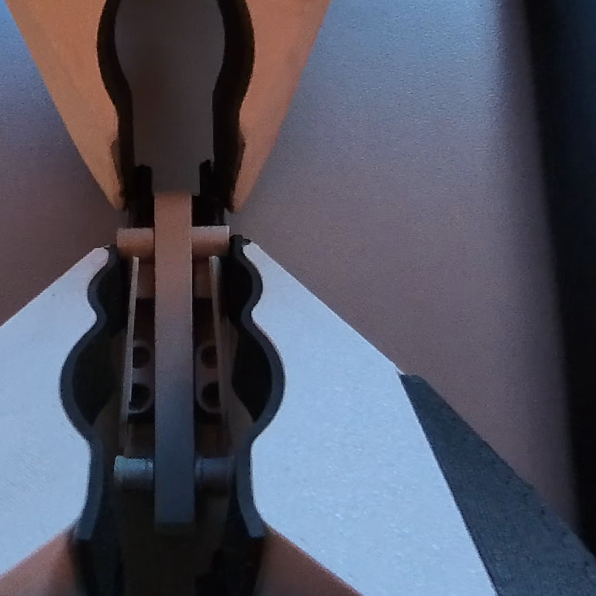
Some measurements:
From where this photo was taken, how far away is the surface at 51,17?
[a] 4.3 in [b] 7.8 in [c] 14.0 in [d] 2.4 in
a
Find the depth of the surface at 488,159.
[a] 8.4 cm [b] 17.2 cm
b
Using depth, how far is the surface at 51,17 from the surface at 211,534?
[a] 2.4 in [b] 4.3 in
b
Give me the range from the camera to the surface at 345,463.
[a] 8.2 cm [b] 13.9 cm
a
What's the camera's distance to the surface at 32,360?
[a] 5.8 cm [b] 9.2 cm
b
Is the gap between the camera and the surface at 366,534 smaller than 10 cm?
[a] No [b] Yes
b
